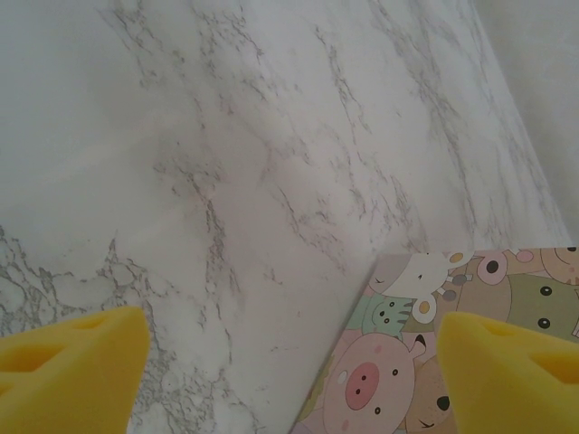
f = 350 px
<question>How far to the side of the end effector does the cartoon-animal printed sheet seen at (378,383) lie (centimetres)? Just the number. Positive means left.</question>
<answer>-5.1</answer>
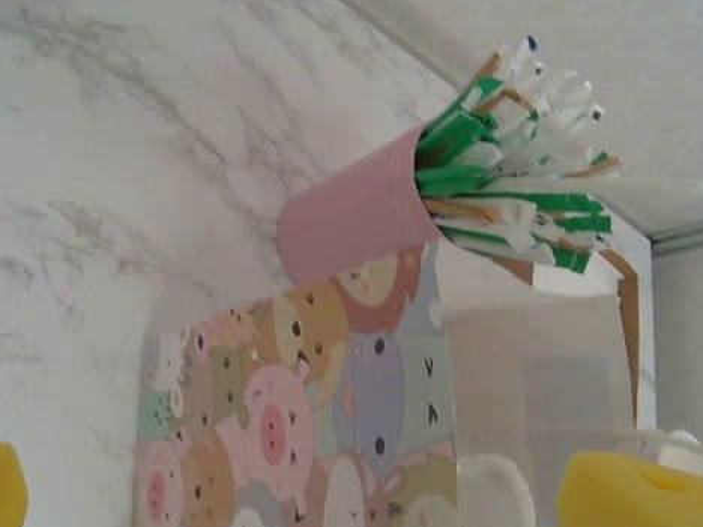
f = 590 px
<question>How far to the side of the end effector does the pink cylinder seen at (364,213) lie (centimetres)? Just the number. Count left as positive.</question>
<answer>-4.7</answer>
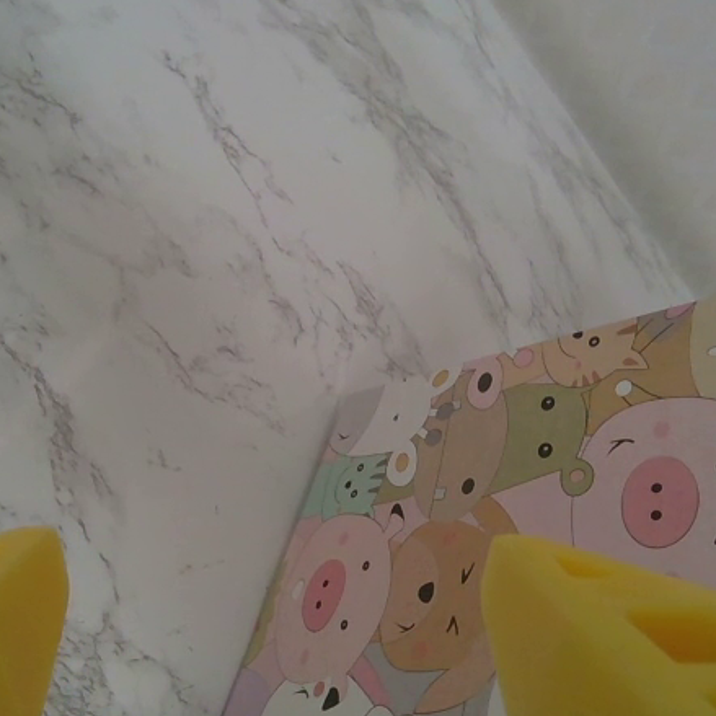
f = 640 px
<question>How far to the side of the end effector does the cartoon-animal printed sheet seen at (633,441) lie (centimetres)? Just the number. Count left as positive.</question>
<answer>-10.4</answer>
